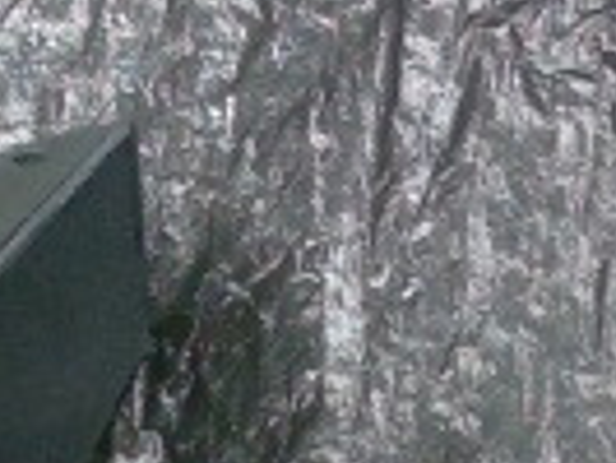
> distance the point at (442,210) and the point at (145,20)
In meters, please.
0.043
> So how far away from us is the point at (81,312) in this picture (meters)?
0.081
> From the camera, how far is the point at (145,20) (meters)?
0.122
